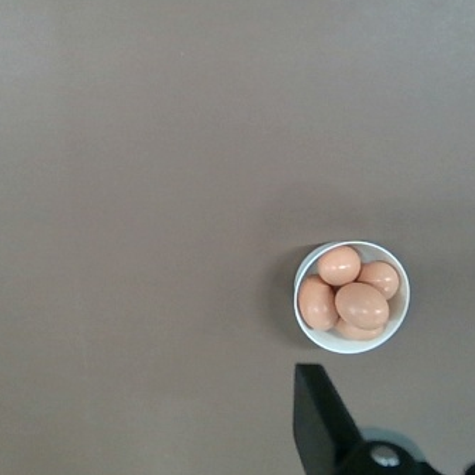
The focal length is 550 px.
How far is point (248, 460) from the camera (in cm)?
61.9
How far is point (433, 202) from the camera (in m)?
0.586
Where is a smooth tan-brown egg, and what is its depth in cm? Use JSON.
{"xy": [361, 304], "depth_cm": 52.7}
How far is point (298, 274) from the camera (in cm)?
57.1
